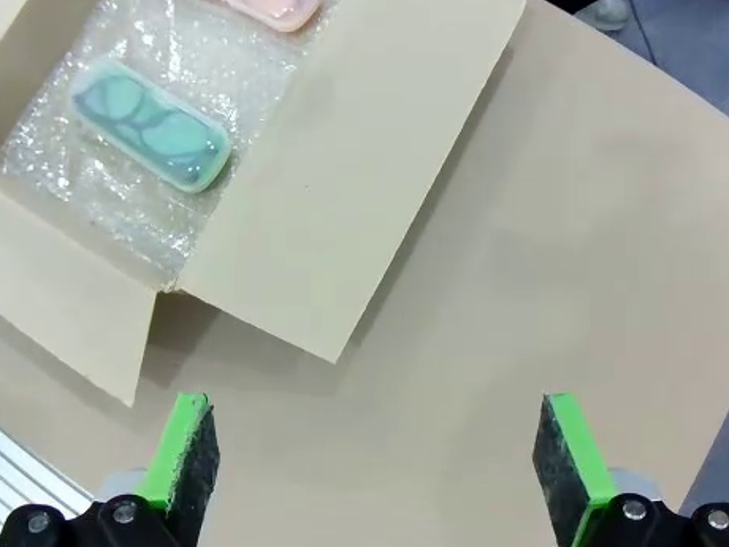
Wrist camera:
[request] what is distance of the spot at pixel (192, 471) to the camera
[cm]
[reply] It's roughly 11.7cm from the lens.
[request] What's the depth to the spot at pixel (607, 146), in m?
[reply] Looks like 0.472m.
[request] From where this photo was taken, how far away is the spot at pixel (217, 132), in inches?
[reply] 17.8in, roughly.
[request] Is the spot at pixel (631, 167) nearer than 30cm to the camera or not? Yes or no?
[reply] No.
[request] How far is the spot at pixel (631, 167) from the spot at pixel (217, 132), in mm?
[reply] I get 362mm.
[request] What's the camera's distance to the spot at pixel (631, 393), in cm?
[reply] The camera is 45.6cm from the spot at pixel (631, 393).
